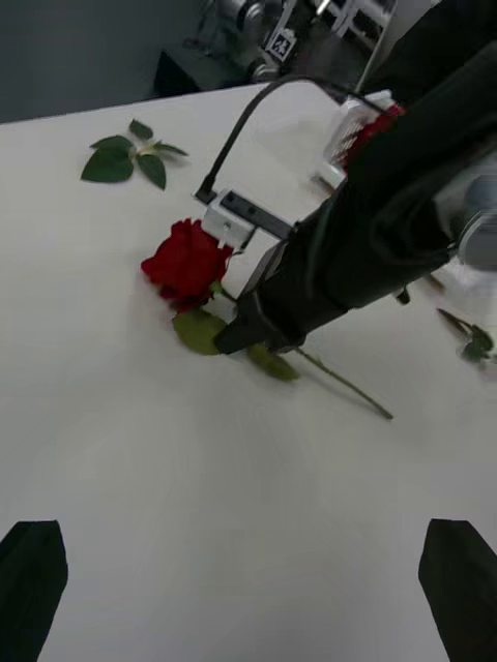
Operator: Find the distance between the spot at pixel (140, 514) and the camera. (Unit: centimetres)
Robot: Its depth is about 28.5 cm.
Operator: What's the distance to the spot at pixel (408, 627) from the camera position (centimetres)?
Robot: Roughly 33.1 cm from the viewpoint.
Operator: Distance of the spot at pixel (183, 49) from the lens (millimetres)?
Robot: Close to 2140 mm.
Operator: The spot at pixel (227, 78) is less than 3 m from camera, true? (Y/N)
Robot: Y
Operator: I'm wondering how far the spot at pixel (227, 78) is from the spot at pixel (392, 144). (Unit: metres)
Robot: 2.351 m
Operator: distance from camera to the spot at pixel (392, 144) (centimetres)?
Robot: It's about 23.5 cm away.
